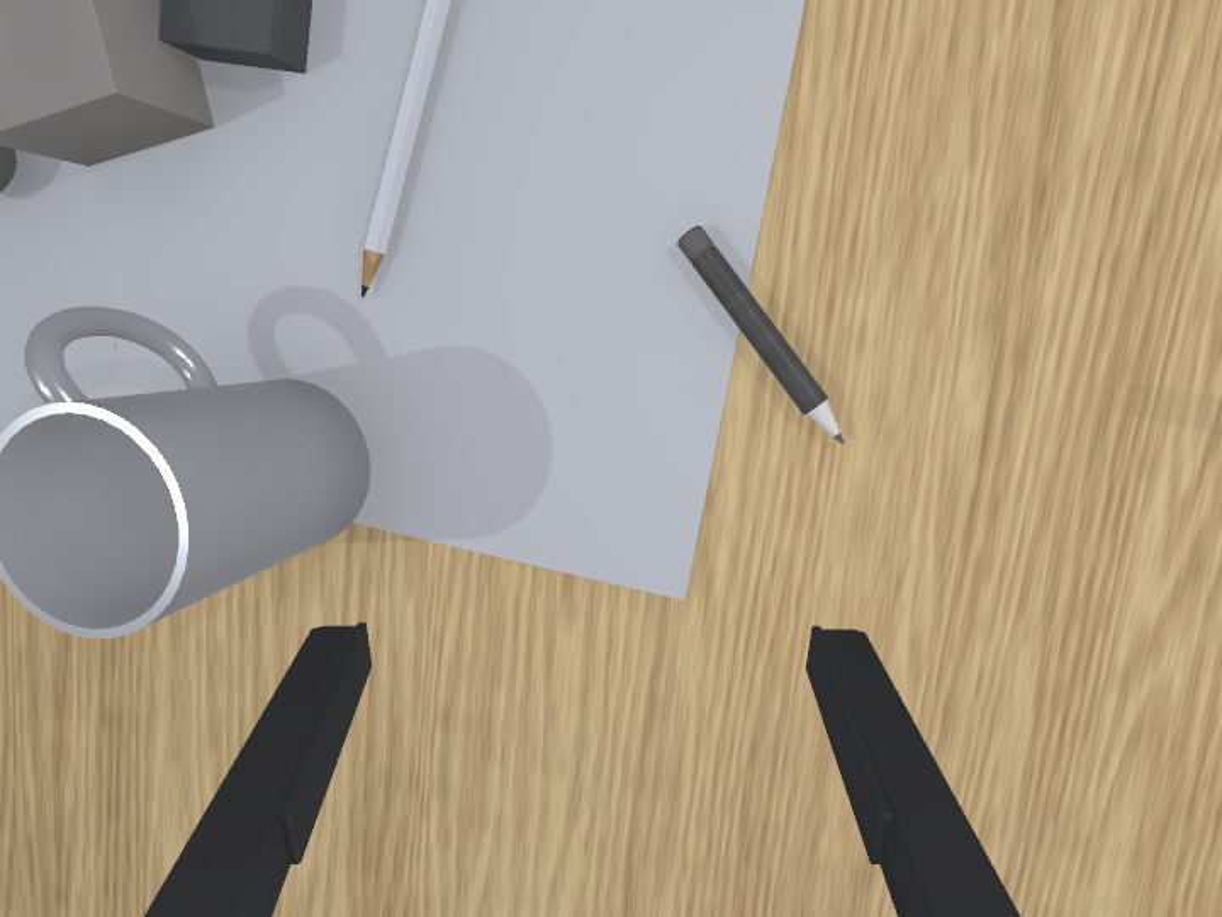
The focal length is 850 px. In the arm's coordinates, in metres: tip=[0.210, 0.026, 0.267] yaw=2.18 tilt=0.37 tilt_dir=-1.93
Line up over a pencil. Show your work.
Pencil: pixel (403, 136)
Spot straight below the gripper: (703, 454)
Error right in the image ~ -0.111 m
Error up in the image ~ 0.113 m
Image right, in the arm's axes = (cos(yaw), sin(yaw)) = (cos(2.18), sin(2.18)) = (-0.572, 0.820)
Image up, in the arm's axes = (-sin(yaw), cos(yaw)) = (-0.820, -0.572)
Move = error right * image right + error up * image up = -0.111 * (-0.572, 0.820) + 0.113 * (-0.820, -0.572) = (-0.029, -0.156) m
New position = tip + move = (0.210, 0.026) + (-0.029, -0.156) = (0.181, -0.130) m
Distance to move = sqrt((-0.029)**2 + (-0.156)**2) = 0.159 m
Already lined up (within 0.02 m)? 0.159 >= 0.02, so no
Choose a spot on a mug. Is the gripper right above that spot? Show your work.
Mug: pixel (117, 506)
Spot straight below the gripper: (703, 454)
Error right in the image ~ -0.197 m
Error up in the image ~ -0.019 m
Image right, in the arm's axes = (cos(yaw), sin(yaw)) = (cos(2.18), sin(2.18)) = (-0.572, 0.820)
Image up, in the arm's axes = (-sin(yaw), cos(yaw)) = (-0.820, -0.572)
Move = error right * image right + error up * image up = -0.197 * (-0.572, 0.820) + (-0.019) * (-0.820, -0.572) = (0.128, -0.151) m
New position = tip + move = (0.210, 0.026) + (0.128, -0.151) = (0.338, -0.125) m
Distance to move = sqrt(0.128**2 + (-0.151)**2) = 0.198 m
Lined up (within 0.02 m)? 0.198 >= 0.02, so no
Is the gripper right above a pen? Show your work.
Pen: pixel (757, 328)
Spot straight below the gripper: (703, 454)
Error right in the image ~ 0.018 m
Error up in the image ~ 0.046 m
Image right, in the arm's axes = (cos(yaw), sin(yaw)) = (cos(2.18), sin(2.18)) = (-0.572, 0.820)
Image up, in the arm's axes = (-sin(yaw), cos(yaw)) = (-0.820, -0.572)
Move = error right * image right + error up * image up = 0.018 * (-0.572, 0.820) + 0.046 * (-0.820, -0.572) = (-0.048, -0.012) m
New position = tip + move = (0.210, 0.026) + (-0.048, -0.012) = (0.162, 0.014) m
Distance to move = sqrt((-0.048)**2 + (-0.012)**2) = 0.049 m
Lined up (within 0.02 m)? 0.049 >= 0.02, so no
